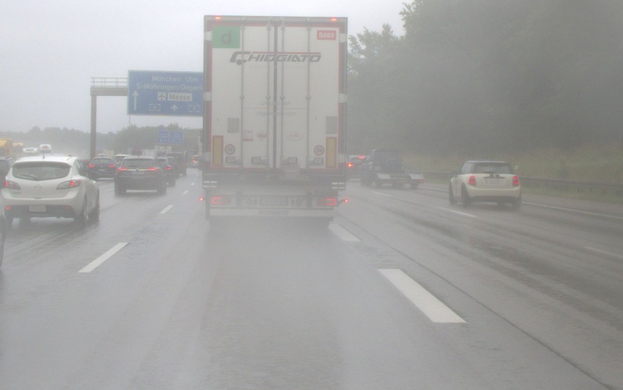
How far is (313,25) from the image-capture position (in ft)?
83.1

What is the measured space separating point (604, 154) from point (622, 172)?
912cm

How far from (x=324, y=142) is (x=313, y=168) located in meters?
0.51

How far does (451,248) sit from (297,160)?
3.17 m

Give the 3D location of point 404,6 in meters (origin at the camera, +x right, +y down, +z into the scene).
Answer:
(1.66, -3.34, 25.22)

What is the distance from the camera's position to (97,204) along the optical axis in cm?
2842

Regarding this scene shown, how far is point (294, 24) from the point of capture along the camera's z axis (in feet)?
82.4

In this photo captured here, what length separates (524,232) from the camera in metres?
40.6

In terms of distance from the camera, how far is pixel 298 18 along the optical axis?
996 inches

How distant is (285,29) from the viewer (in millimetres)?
25306

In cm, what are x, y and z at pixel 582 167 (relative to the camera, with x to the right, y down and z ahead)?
(1231, -123, 6462)

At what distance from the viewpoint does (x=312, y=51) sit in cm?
2538

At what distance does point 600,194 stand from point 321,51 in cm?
3336

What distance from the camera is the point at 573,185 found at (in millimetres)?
64737

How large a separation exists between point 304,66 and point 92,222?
20.0 ft

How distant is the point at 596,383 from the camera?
9.63 m

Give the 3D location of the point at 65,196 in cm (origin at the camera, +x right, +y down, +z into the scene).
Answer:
(-495, 2, 2836)

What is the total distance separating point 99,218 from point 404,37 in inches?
292
